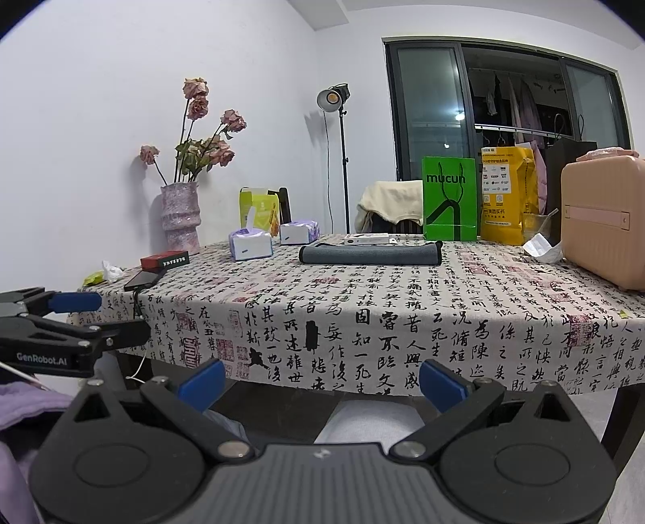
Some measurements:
Judging from the image, how far is the spot at pixel (97, 291) from the spot at pixel (161, 126) (cm)? A rough figure will do. Number only.
=> 62
What is the depth separation between the spot at pixel (401, 278) and the spot at pixel (97, 291), the farther of the two (cm)? A rough figure will do. Number only.
=> 7
The spot at pixel (161, 126) and the spot at pixel (74, 236): which of them is farther from the lens?
=> spot at pixel (161, 126)
Is the spot at pixel (344, 89) more than 100 centimetres from where the picture was taken?
=> yep
What's the camera's distance to the spot at pixel (292, 116) (cm)? A rough figure will do. Number only.
=> 174
